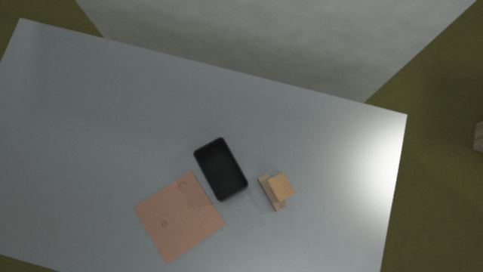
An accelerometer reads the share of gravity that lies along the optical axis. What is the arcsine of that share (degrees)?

78°

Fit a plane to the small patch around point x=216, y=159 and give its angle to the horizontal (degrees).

0°

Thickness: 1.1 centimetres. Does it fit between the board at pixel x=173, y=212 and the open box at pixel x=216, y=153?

yes

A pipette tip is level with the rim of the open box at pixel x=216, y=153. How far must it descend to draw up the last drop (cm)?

8.7 centimetres

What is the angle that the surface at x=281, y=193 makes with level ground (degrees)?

51°

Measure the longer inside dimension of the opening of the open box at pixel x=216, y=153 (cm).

13.8 centimetres

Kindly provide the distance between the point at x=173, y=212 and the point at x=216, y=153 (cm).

19.6 centimetres

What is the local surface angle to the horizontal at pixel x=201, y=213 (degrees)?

1°

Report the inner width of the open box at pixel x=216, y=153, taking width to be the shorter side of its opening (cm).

8.1 centimetres

